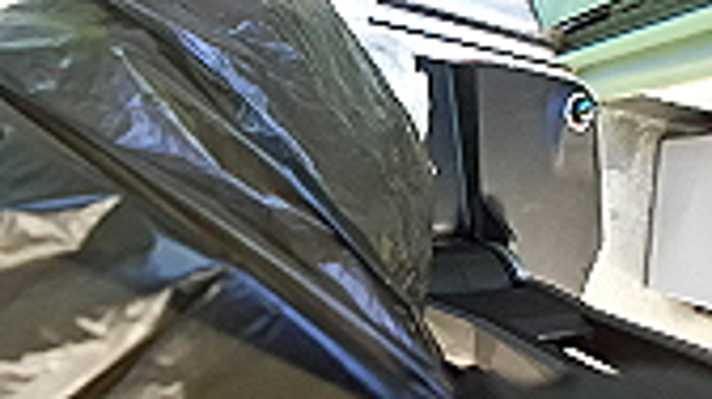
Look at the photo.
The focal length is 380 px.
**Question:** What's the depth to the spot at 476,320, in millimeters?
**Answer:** About 298mm from the camera.

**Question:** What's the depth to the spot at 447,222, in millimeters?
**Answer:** About 520mm from the camera.

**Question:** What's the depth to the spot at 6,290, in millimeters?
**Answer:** About 92mm from the camera.

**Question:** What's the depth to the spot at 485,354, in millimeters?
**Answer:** About 275mm from the camera.

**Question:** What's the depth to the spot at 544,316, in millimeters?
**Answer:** About 309mm from the camera.

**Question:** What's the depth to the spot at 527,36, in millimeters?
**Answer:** About 832mm from the camera.

